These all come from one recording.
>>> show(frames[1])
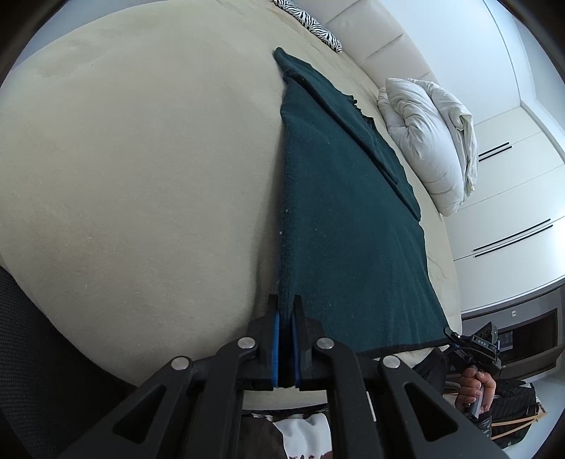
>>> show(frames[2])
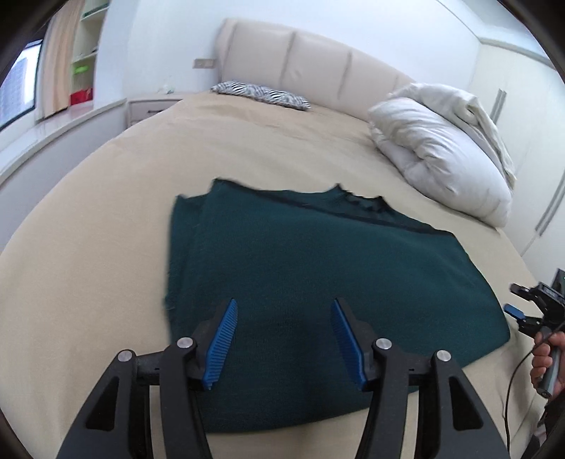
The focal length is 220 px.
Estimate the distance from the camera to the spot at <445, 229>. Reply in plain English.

Looks like 39.7 centimeters.

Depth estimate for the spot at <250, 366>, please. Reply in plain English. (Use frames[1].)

6.9 centimeters, roughly.

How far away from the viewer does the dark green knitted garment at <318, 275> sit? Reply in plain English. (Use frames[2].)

20.3 centimeters.

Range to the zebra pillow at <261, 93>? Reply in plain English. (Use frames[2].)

It's roughly 103.5 centimeters from the lens.

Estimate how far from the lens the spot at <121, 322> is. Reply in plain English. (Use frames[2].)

Maybe 12.1 centimeters.

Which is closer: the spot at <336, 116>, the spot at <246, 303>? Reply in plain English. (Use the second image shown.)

The closer one is the spot at <246, 303>.

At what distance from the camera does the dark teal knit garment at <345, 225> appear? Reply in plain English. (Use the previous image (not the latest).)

20.8 centimeters.

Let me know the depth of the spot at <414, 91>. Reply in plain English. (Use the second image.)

Maybe 56.6 centimeters.

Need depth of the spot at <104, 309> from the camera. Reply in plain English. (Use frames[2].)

Depth: 12.2 centimeters.

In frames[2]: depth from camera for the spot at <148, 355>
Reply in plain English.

Somewhere near 6.7 centimeters.

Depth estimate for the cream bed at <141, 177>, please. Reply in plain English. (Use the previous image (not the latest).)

Around 9.8 centimeters.

